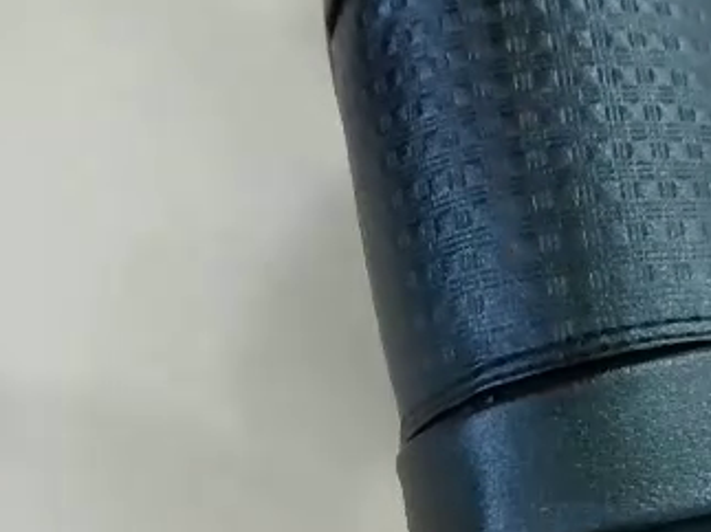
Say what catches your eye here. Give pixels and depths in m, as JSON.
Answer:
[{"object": "dress shoe", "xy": [582, 214], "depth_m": 0.098}]

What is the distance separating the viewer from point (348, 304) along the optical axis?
0.261 meters

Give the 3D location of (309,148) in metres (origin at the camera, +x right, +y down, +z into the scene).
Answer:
(-0.015, -0.037, 0.250)

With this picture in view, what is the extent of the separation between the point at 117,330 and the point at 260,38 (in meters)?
0.106

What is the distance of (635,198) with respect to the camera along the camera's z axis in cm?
9.7

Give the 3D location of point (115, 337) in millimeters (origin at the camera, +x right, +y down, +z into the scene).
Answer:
(-82, 22, 263)

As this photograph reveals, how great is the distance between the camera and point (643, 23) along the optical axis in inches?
3.99

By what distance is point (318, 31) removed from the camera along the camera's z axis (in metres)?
0.241

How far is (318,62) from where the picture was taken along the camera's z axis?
24.4 centimetres

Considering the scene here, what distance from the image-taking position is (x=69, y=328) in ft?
0.861

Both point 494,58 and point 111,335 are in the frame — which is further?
point 111,335

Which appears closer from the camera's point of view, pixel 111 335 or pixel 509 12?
pixel 509 12

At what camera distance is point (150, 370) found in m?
0.266

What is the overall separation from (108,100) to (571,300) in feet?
0.630

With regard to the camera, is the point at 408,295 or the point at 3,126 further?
the point at 3,126

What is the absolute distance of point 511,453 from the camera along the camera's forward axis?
0.311 feet

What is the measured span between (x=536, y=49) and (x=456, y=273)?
3.2 centimetres
